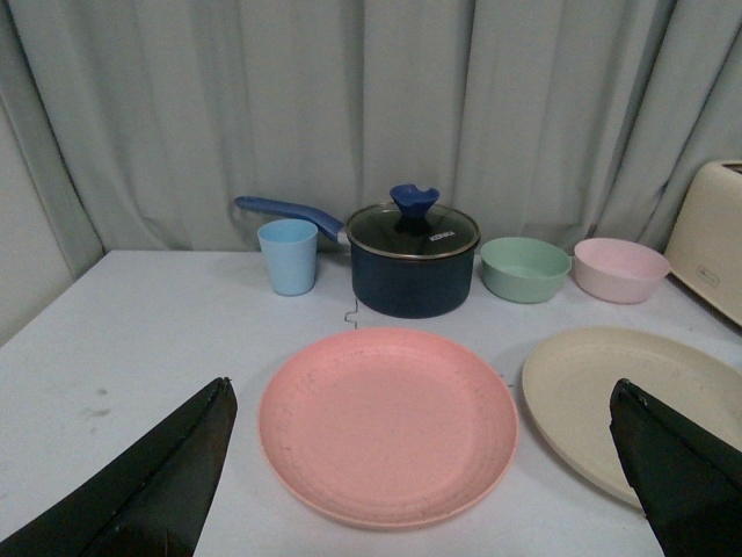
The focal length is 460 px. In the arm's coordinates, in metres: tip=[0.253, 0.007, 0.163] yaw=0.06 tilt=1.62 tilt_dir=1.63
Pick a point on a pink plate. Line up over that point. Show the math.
Pink plate: at (387, 424)
Spot straight below the gripper: below the image
Gap right in the image ≈ 0.015 m
Gap up in the image ≈ 0.244 m
Image right, in the arm's axes = (cos(yaw), sin(yaw)) = (cos(0.06), sin(0.06)) = (0.998, 0.060)
Image up, in the arm's axes = (-sin(yaw), cos(yaw)) = (-0.060, 0.998)
Move = gap right * image right + gap up * image up = 0.015 * (0.998, 0.060) + 0.244 * (-0.060, 0.998) = (0.000, 0.244) m
Target = tip + move = (0.253, 0.007) + (0.000, 0.244) = (0.253, 0.251) m
Distance to move = sqrt(0.000^2 + 0.244^2) = 0.244 m
Lined up to begin with (within 0.02 m)? 0.244 >= 0.02, so no
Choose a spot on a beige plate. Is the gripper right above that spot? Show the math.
Beige plate: at (573, 370)
Spot straight below the gripper: below the image
Gap right in the image ≈ 0.208 m
Gap up in the image ≈ 0.299 m
Image right, in the arm's axes = (cos(yaw), sin(yaw)) = (cos(0.06), sin(0.06)) = (0.998, 0.060)
Image up, in the arm's axes = (-sin(yaw), cos(yaw)) = (-0.060, 0.998)
Move = gap right * image right + gap up * image up = 0.208 * (0.998, 0.060) + 0.299 * (-0.060, 0.998) = (0.190, 0.311) m
Target = tip + move = (0.253, 0.007) + (0.190, 0.311) = (0.443, 0.318) m
Distance to move = sqrt(0.190^2 + 0.311^2) = 0.364 m
Lined up (within 0.02 m)? 0.364 >= 0.02, so no
